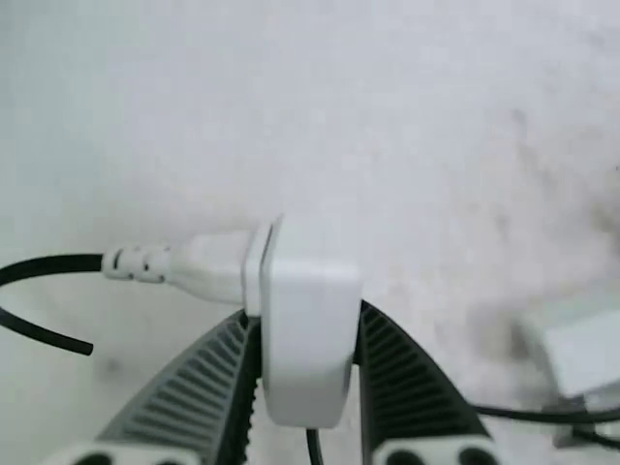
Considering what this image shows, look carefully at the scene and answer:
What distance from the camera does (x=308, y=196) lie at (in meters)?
0.186

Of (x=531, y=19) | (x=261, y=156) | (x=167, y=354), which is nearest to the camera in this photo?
(x=531, y=19)

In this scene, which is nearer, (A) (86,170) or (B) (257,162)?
(B) (257,162)

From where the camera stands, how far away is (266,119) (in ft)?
0.614

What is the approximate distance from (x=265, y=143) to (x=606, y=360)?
0.157 meters

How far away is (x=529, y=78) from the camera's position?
0.158m

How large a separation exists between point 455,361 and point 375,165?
86mm

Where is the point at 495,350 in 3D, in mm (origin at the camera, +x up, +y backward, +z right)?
(-46, -173, 72)

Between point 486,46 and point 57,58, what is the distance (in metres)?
0.195

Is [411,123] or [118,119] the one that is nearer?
[411,123]

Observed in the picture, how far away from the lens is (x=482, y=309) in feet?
0.564

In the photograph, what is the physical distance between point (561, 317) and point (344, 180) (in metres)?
0.097

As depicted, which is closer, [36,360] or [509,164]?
[509,164]

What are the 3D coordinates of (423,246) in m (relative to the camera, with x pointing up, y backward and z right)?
(-0.006, -0.175, 0.045)

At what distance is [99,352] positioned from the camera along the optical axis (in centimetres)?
22.7

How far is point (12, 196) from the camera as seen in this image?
231mm

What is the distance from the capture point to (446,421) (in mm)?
83

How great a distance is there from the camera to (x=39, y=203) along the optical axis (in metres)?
0.227

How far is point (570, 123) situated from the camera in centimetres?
15.6

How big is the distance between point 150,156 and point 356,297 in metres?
0.142

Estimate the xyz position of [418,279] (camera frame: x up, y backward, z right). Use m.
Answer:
(-0.019, -0.177, 0.043)

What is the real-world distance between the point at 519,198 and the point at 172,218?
14.9 cm

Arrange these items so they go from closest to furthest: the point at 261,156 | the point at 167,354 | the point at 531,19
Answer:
the point at 531,19, the point at 261,156, the point at 167,354
